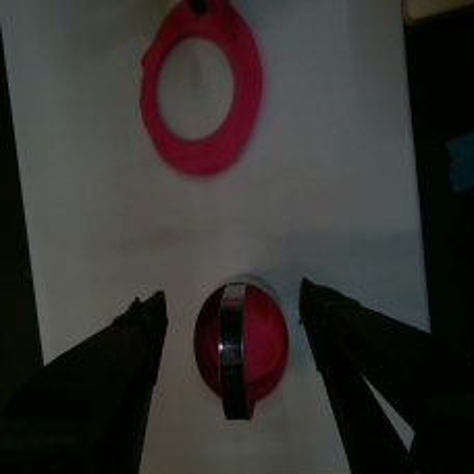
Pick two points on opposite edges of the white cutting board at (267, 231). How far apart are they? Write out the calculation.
Physical size ≈ 26.1 cm
Edges: (31, 251), (418, 219)
Apparent size = sqrt((418 - 31)^2 + (251 - 219)^2) = 388 px
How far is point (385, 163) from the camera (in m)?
0.194
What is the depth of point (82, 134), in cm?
22.7
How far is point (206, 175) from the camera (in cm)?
21.3
